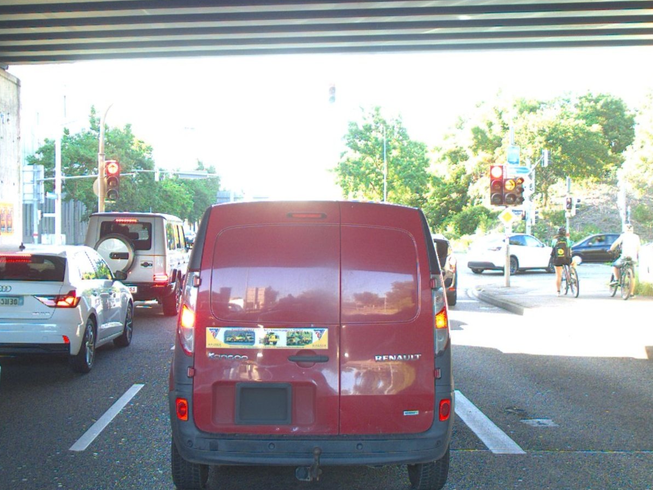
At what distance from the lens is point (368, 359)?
5.06 m

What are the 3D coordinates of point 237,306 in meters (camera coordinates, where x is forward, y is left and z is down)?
(5.08, 0.51, 0.34)

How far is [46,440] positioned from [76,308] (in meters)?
3.04

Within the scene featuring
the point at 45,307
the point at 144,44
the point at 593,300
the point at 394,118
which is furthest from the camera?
the point at 394,118

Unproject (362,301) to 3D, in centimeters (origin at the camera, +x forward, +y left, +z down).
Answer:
(508, -21, 31)

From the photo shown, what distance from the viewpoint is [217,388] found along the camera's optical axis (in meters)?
5.03

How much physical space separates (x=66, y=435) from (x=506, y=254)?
30090mm

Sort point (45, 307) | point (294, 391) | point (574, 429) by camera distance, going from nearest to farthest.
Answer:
point (294, 391) < point (574, 429) < point (45, 307)

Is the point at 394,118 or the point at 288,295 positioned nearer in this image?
the point at 288,295

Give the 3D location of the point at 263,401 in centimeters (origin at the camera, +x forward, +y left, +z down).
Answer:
(506, 36, 86)

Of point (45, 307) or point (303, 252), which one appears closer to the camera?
point (303, 252)

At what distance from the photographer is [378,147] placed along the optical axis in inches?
2797

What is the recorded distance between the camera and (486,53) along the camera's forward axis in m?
18.7

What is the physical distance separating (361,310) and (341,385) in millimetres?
423

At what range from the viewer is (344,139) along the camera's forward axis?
250 feet

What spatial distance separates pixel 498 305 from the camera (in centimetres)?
2129

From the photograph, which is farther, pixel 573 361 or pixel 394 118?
pixel 394 118

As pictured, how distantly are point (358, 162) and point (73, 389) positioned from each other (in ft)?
213

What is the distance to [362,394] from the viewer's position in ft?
16.5

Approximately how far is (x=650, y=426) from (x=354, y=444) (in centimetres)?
372

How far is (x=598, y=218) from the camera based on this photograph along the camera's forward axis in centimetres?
6804

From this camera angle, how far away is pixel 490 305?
21141mm

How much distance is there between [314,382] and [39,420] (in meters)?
3.56
